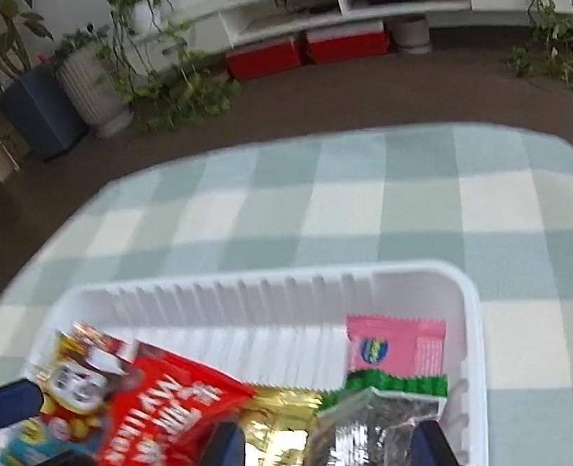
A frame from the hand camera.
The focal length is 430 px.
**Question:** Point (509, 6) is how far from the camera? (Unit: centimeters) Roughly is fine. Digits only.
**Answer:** 132

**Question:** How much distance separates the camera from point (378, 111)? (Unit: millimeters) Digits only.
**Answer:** 1391

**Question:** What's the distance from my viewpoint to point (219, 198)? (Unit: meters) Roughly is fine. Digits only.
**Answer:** 0.35

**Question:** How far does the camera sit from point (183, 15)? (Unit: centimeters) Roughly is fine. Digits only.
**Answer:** 174

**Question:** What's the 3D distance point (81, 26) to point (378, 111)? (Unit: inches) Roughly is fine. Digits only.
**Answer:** 64

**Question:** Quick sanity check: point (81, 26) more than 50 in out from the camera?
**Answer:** Yes.

